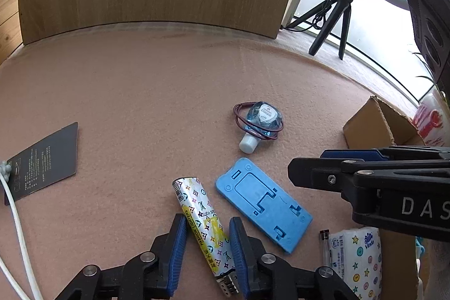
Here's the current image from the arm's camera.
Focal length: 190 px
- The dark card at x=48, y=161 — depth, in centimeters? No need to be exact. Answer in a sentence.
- The dark card at x=48, y=161 lies at roughly 12 centimeters from the camera.
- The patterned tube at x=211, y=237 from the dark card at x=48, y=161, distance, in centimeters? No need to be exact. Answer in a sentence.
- The dark card at x=48, y=161 lies at a distance from the patterned tube at x=211, y=237 of about 15 centimeters.
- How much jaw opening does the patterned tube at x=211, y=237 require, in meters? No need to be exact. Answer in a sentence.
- The real width of the patterned tube at x=211, y=237 is roughly 0.02 meters.
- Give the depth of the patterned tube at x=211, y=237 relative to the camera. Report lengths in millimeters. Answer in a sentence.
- The range from the camera to the patterned tube at x=211, y=237 is 113 millimeters.
